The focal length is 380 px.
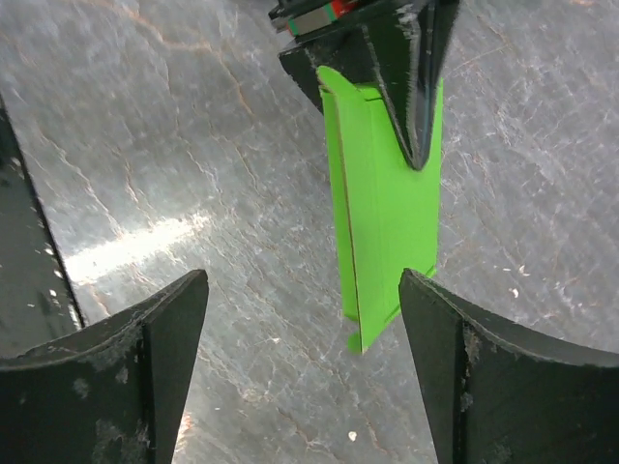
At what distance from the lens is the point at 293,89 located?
0.352 meters

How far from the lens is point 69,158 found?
297mm

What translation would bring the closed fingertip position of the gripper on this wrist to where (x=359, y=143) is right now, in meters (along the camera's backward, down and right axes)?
(-0.011, -0.056, 0.024)

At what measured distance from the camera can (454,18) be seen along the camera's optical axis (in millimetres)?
187

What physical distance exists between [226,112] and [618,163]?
0.431 m

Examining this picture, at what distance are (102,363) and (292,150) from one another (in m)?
0.286

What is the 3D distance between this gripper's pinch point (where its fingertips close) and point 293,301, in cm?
16.8

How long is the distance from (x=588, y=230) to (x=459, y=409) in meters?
0.398

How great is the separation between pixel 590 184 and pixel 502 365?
17.17 inches

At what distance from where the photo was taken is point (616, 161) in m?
0.421

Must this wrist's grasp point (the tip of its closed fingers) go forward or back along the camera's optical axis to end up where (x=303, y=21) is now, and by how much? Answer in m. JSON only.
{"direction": "forward", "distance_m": 0.021}

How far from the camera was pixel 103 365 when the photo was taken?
0.073 meters

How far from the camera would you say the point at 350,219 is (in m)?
0.161

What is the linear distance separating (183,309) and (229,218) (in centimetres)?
20.0

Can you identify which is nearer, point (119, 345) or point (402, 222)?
point (119, 345)

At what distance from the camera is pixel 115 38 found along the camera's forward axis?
0.325 metres

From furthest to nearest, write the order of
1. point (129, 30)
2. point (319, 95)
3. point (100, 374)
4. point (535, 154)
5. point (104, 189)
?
point (535, 154) → point (129, 30) → point (104, 189) → point (319, 95) → point (100, 374)

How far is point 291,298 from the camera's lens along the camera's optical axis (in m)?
0.313

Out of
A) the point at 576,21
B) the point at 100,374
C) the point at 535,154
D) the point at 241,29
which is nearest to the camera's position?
the point at 100,374

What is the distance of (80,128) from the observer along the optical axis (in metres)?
0.304

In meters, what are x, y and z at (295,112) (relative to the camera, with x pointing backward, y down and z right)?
(-0.348, -0.110, -0.011)

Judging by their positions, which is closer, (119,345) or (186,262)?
(119,345)

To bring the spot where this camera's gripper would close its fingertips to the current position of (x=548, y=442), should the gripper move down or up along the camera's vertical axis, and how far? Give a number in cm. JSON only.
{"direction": "down", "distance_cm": 1.7}

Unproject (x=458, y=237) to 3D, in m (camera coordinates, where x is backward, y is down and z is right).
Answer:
(-0.358, 0.004, 0.144)

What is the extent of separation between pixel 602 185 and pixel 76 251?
0.518 m

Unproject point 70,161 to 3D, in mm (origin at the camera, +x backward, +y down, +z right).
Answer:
(-297, -56, -189)

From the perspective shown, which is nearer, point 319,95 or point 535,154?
point 319,95
